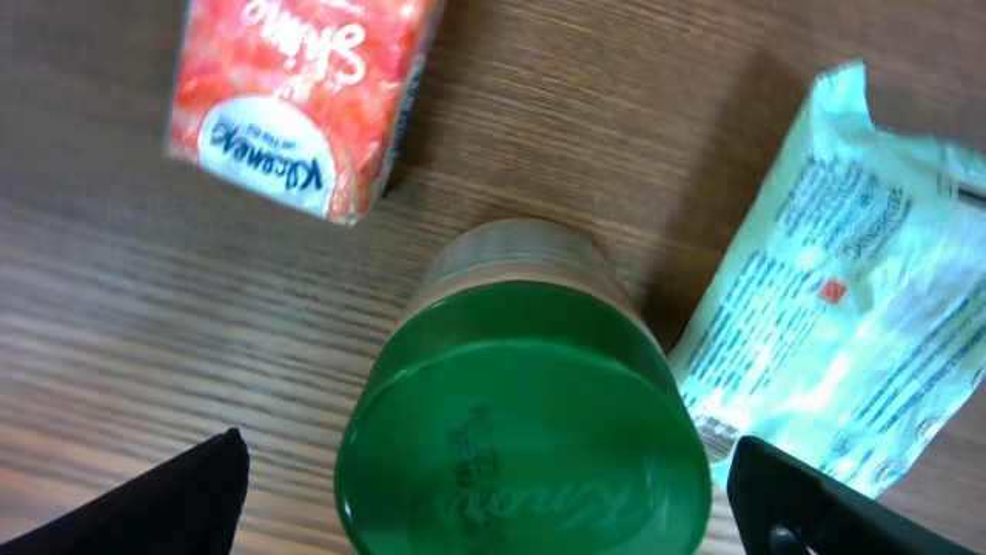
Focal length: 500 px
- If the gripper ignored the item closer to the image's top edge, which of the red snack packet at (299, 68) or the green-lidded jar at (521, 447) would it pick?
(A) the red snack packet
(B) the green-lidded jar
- (B)
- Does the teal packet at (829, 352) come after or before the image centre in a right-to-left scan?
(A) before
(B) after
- (A)
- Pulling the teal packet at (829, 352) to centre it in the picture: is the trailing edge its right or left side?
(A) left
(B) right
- (B)
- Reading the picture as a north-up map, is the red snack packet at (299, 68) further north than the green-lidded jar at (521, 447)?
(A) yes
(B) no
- (A)
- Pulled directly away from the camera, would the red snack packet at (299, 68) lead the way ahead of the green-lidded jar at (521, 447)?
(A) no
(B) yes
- (B)
